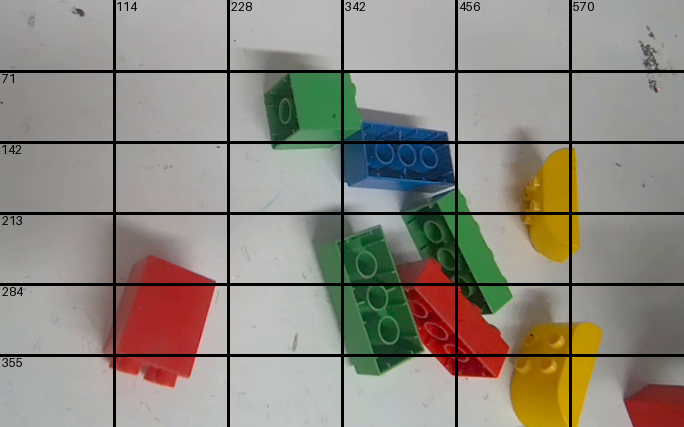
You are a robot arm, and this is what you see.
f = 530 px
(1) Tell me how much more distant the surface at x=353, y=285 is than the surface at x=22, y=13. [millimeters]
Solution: 63 millimetres.
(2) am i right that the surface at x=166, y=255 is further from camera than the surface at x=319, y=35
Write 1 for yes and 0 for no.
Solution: 0
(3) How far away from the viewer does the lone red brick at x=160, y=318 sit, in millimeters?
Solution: 211 millimetres.
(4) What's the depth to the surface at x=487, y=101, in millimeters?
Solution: 402 millimetres.
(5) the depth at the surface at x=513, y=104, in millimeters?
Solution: 416 millimetres.
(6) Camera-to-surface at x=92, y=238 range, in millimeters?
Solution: 229 millimetres.
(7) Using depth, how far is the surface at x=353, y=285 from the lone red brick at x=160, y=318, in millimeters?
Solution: 111 millimetres.
